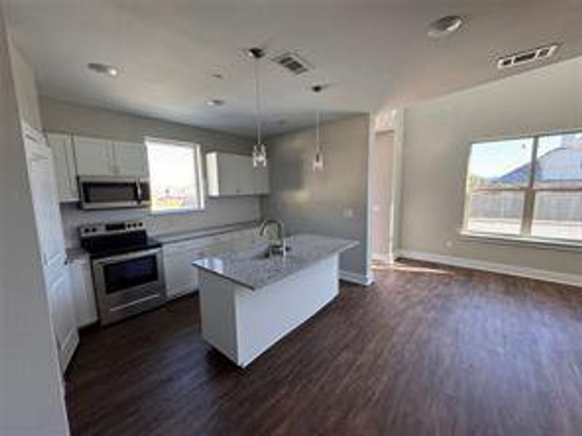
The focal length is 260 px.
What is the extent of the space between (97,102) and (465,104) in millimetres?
5782

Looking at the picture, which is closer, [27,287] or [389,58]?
[27,287]

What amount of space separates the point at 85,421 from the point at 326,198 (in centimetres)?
380

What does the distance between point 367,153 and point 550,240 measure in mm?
3288

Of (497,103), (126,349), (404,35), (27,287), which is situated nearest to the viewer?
(27,287)

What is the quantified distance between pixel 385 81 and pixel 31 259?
3.06 m

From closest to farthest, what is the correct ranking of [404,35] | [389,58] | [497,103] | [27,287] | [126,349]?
[27,287]
[404,35]
[389,58]
[126,349]
[497,103]

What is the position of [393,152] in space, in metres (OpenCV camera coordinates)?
(2.01, -1.29, 5.04)

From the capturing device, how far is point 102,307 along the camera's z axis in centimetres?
295

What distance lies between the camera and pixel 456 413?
1.82 m

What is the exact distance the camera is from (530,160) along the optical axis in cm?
425

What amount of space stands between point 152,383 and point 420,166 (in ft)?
18.2

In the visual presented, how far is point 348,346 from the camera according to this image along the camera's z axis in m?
2.62

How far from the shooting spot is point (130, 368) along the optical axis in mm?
2334

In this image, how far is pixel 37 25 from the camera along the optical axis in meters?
1.66

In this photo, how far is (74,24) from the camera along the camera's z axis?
5.43ft

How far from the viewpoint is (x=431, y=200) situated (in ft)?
17.3

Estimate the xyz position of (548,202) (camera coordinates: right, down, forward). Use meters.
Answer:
(4.16, -0.25, 4.16)

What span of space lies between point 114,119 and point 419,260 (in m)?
5.88

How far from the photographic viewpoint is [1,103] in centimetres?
111

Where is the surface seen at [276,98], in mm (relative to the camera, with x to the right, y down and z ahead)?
(-178, -1431, 3082)

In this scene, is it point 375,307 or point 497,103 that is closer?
point 375,307

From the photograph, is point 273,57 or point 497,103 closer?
point 273,57
